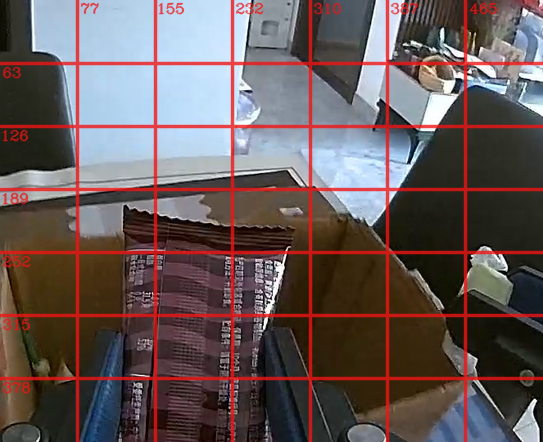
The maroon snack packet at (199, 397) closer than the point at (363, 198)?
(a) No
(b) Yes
(b) Yes
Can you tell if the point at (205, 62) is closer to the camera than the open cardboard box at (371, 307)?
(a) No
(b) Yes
(a) No
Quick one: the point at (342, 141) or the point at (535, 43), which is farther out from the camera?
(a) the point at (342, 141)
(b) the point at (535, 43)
(b) the point at (535, 43)
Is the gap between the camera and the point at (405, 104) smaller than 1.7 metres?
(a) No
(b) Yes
(a) No
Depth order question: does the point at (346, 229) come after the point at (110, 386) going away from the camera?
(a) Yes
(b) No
(a) Yes
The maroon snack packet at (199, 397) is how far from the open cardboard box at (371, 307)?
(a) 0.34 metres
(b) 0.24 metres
(b) 0.24 metres
